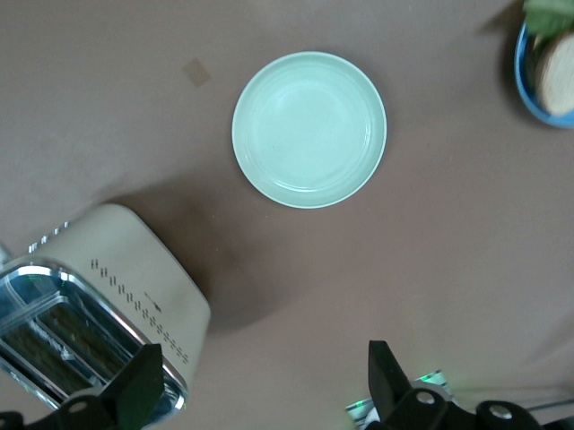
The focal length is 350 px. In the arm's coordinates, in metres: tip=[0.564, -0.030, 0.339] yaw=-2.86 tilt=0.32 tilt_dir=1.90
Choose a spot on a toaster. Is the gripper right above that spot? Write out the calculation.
Toaster: at (99, 305)
Spot straight below the gripper: (277, 165)
Offset right in the image ≈ -0.184 m
Offset up in the image ≈ -0.095 m
Image right, in the arm's axes = (cos(yaw), sin(yaw)) = (cos(-2.86), sin(-2.86)) = (-0.961, -0.278)
Image up, in the arm's axes = (-sin(yaw), cos(yaw)) = (0.278, -0.961)
Move = offset right × image right + offset up × image up = -0.184 × (-0.961, -0.278) + (-0.095) × (0.278, -0.961) = (0.150, 0.142) m
Goal = tip + move = (0.564, -0.030) + (0.150, 0.142) = (0.714, 0.112) m
Distance to move = √(0.150² + 0.142²) = 0.207 m
Lined up (within 0.02 m)? 0.207 ≥ 0.02, so no
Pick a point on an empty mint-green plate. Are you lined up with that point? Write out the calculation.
Empty mint-green plate: at (310, 130)
Spot straight below the gripper: (277, 165)
Offset right in the image ≈ 0.046 m
Offset up in the image ≈ 0.046 m
Image right, in the arm's axes = (cos(yaw), sin(yaw)) = (cos(-2.86), sin(-2.86)) = (-0.961, -0.278)
Image up, in the arm's axes = (-sin(yaw), cos(yaw)) = (0.278, -0.961)
Move = offset right × image right + offset up × image up = 0.046 × (-0.961, -0.278) + 0.046 × (0.278, -0.961) = (-0.031, -0.057) m
Goal = tip + move = (0.564, -0.030) + (-0.031, -0.057) = (0.533, -0.087) m
Distance to move = √((-0.031)² + (-0.057)²) = 0.065 m
Lined up (within 0.02 m)? 0.065 ≥ 0.02, so no
